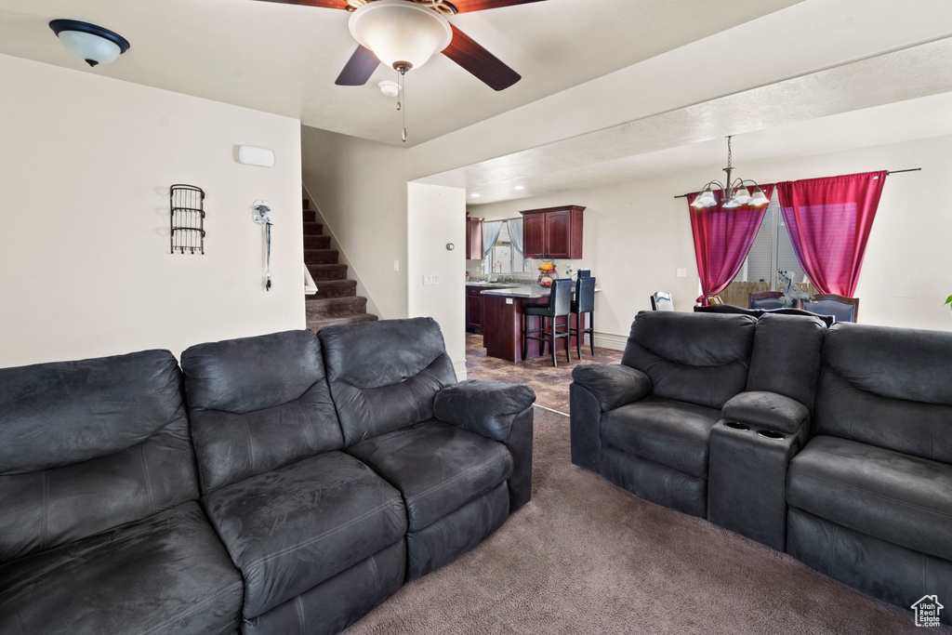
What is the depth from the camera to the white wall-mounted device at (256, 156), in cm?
352.9
